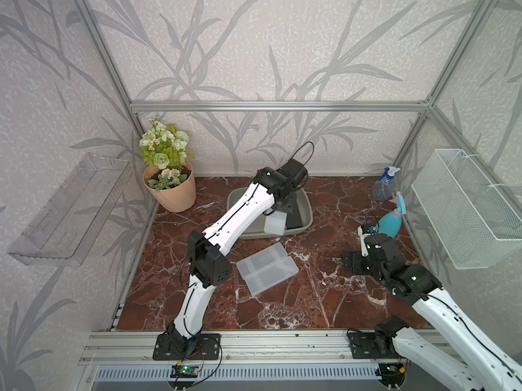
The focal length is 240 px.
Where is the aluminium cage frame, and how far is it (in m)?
(97, 346), 0.763 m
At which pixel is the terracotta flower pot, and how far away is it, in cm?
(181, 196), 95.9 cm
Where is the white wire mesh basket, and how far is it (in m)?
(479, 230), 0.619 m
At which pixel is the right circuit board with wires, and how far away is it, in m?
(391, 373), 0.731 m
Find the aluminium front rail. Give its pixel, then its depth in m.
(239, 349), 0.757 m
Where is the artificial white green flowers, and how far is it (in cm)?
(164, 149), 92.4 cm
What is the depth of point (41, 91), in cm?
60.9
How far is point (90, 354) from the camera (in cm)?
74.1
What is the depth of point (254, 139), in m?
1.115
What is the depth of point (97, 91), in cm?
80.9
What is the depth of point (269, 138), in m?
1.114
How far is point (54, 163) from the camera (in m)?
0.643
